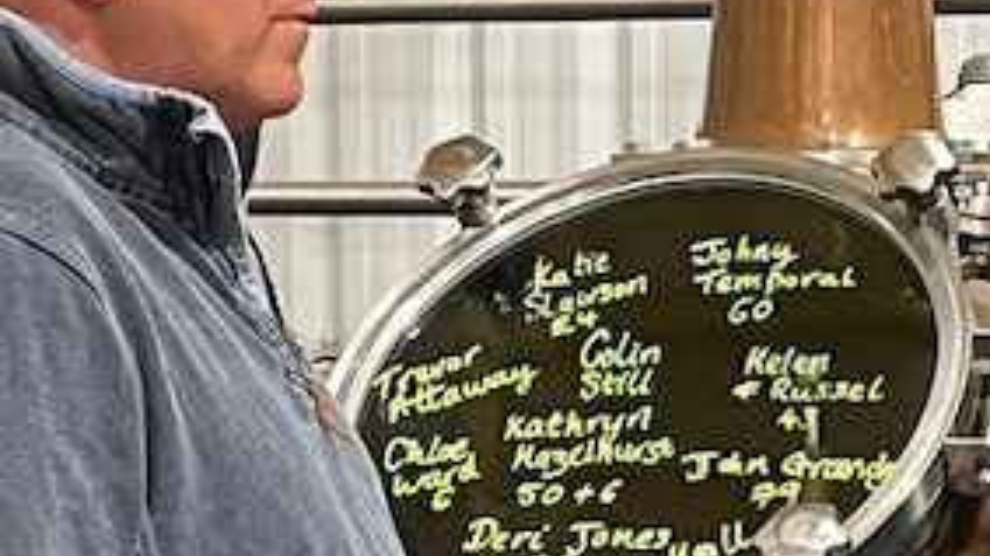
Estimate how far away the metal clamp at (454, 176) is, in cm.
205.1
